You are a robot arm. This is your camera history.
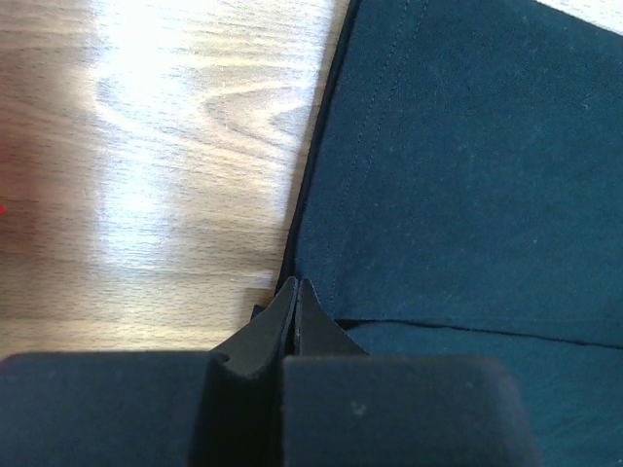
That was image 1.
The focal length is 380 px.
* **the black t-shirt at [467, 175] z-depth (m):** 0.162
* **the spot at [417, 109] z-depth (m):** 0.146
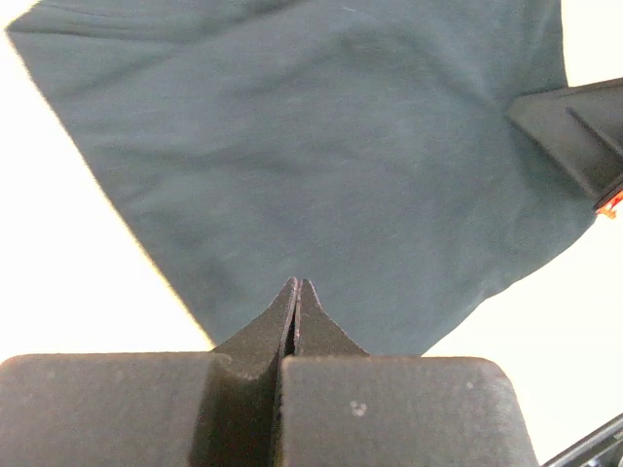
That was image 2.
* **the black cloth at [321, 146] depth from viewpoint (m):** 0.214
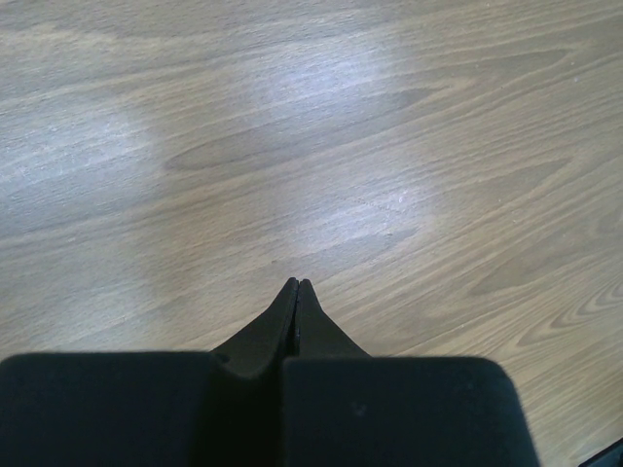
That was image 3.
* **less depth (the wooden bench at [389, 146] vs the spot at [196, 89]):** spot at [196, 89]
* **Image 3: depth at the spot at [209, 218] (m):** 0.199
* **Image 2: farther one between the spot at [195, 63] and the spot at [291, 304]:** spot at [195, 63]
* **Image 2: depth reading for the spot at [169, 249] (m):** 0.200
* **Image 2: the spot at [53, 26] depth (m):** 0.159
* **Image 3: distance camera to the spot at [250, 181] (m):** 0.201
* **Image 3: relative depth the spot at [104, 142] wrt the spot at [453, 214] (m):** -0.076
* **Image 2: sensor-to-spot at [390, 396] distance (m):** 0.031
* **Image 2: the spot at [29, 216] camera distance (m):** 0.174
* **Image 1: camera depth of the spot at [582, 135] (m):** 0.165
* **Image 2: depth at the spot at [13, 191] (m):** 0.170
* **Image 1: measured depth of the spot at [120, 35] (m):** 0.117
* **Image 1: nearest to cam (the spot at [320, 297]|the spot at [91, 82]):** spot at [91, 82]
